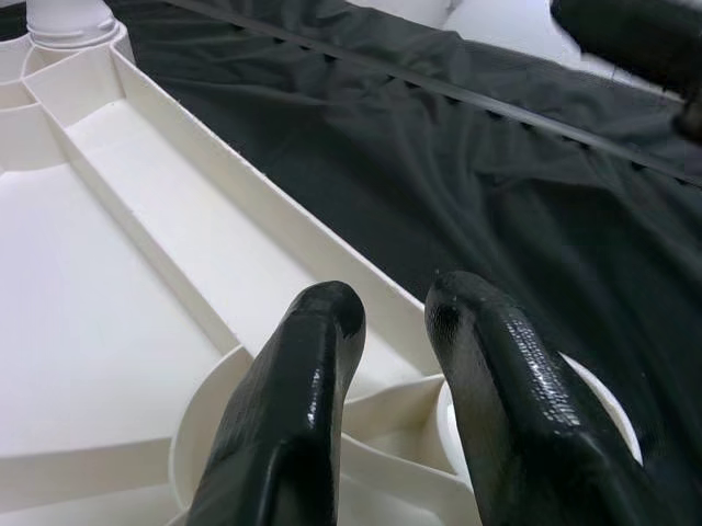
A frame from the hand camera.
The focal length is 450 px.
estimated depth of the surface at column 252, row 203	209 millimeters
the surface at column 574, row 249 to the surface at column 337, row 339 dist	195 millimeters
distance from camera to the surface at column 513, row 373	62 millimeters
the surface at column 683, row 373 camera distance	180 millimeters
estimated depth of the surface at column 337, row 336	73 millimeters
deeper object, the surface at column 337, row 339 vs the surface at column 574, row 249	The surface at column 574, row 249
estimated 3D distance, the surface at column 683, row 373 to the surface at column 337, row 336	177 millimeters
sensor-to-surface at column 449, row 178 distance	260 millimeters
